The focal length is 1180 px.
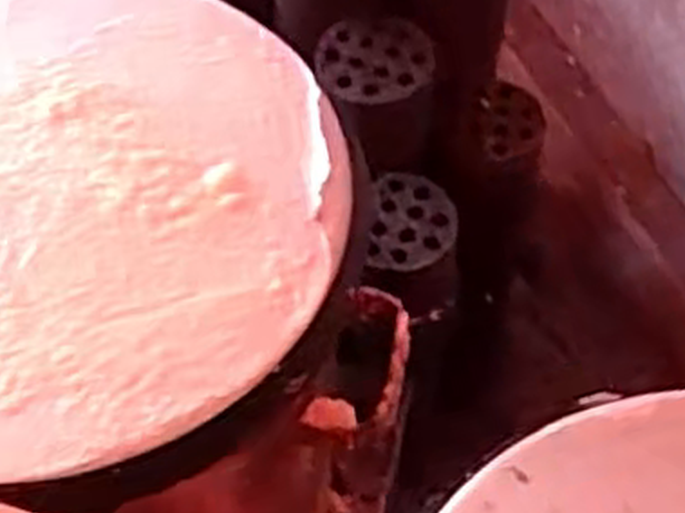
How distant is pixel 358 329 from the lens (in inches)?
43.33

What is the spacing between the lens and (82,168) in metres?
0.691

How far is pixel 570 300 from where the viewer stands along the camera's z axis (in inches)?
69.01

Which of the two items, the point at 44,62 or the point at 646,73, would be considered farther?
the point at 646,73

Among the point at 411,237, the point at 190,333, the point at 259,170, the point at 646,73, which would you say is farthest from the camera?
the point at 646,73

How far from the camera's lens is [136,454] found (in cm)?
59.9

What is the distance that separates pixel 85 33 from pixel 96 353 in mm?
249

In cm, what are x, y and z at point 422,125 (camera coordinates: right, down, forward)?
(7.6, -12.8, 116.5)

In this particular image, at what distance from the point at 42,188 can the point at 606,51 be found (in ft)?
4.152

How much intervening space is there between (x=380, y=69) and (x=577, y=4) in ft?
2.803

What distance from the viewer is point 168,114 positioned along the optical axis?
72.0 centimetres

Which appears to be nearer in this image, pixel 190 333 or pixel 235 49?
pixel 190 333

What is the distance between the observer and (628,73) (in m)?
1.755

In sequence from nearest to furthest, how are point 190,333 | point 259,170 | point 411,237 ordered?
point 190,333, point 259,170, point 411,237

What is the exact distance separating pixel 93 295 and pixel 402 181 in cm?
49.5

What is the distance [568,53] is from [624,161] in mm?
222

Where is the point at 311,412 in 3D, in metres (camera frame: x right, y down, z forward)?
(-0.020, 0.095, 0.729)

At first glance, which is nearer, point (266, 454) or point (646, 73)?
point (266, 454)

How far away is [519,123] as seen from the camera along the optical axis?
3.746ft

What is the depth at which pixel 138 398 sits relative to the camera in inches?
23.99

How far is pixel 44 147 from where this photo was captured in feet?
2.299

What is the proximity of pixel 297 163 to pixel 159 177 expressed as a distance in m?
0.082

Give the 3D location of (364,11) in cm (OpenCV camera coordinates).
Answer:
(2.0, -22.7, 109.6)
